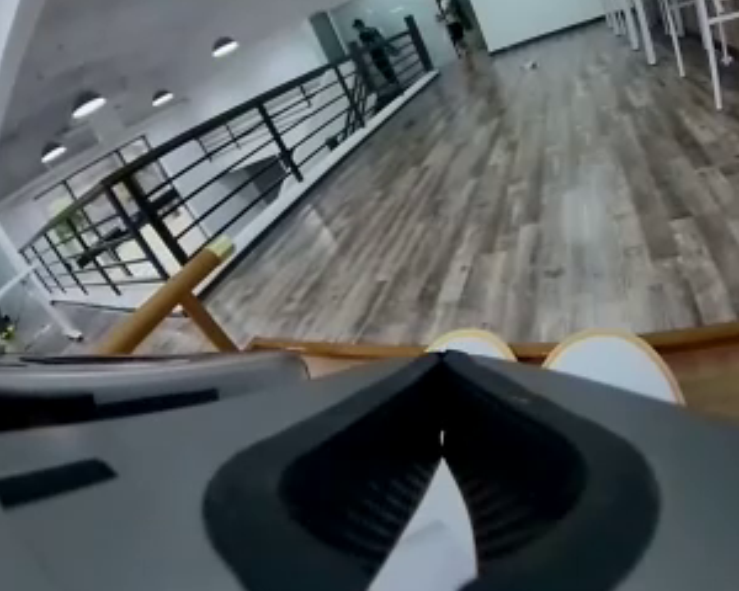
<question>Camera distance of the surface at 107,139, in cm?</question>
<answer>Its depth is about 560.6 cm.</answer>
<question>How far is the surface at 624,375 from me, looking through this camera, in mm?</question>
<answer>It's roughly 226 mm from the lens.</answer>
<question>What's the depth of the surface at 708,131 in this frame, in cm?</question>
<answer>About 121.6 cm.</answer>
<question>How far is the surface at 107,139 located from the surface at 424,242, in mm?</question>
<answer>Best guess: 6534 mm.</answer>
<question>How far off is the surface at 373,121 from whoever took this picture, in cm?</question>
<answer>Depth: 451.0 cm.</answer>
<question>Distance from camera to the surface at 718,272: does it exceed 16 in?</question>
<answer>Yep.</answer>
